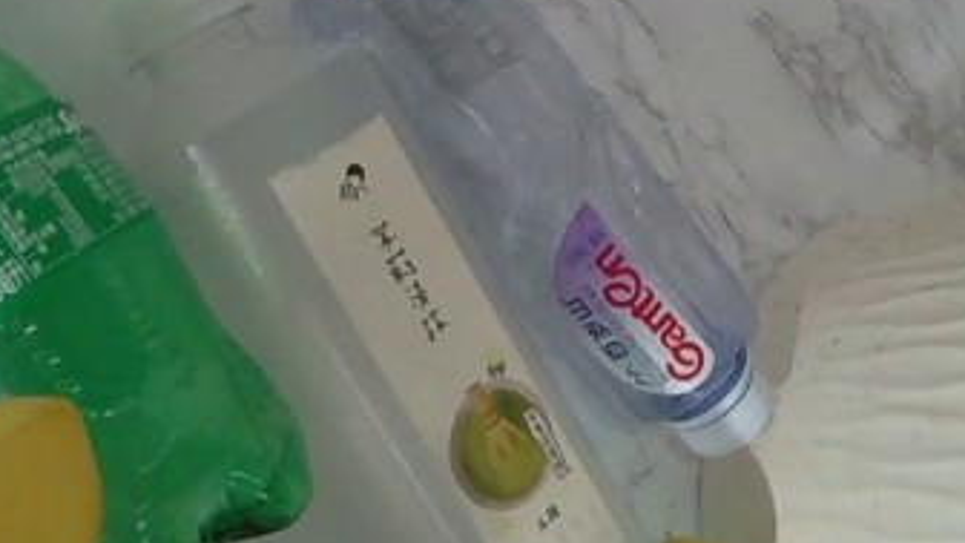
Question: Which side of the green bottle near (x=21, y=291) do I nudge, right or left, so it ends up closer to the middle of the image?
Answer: left

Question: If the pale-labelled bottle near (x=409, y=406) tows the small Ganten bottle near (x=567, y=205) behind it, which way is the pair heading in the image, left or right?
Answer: left

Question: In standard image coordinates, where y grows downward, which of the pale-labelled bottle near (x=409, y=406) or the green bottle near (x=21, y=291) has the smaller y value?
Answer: the green bottle

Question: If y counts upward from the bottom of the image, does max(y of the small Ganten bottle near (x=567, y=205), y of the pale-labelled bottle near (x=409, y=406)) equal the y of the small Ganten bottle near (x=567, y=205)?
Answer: yes

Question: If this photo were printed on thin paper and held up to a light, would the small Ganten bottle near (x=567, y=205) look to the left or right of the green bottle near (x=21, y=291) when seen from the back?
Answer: left

